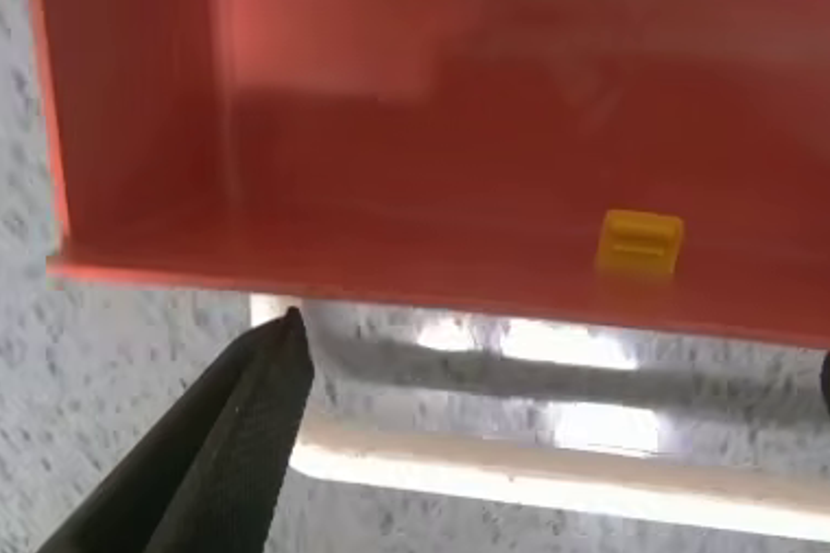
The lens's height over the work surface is 6.9 inches.
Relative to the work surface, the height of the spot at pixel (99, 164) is 2.2 inches.
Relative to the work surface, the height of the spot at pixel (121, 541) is 4.4 inches.
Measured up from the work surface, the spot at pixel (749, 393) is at 0.0 inches.
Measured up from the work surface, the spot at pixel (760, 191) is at 0.6 inches.
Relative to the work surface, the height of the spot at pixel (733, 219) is 0.6 inches.
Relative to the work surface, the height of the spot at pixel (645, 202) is 0.6 inches.
